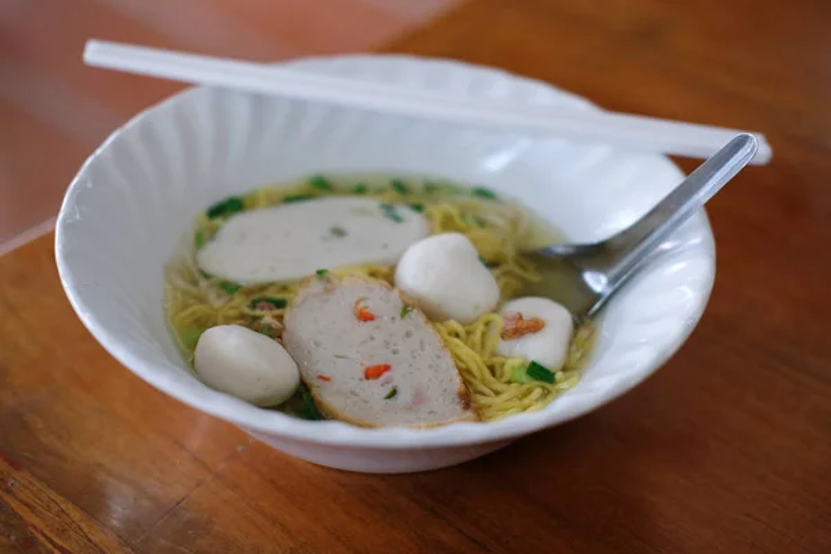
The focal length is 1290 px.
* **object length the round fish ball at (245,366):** 27 mm
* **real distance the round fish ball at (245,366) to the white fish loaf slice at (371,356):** 41 mm
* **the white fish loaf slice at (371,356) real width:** 36 mm
